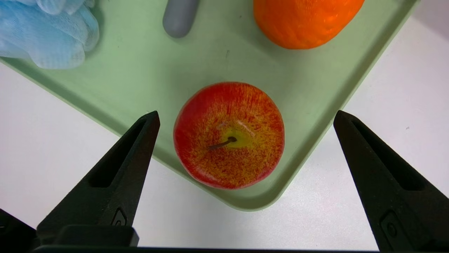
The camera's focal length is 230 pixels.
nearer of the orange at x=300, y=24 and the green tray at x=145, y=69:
orange
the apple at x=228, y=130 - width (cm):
7
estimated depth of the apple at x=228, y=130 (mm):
138
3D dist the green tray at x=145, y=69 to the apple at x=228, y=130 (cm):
11
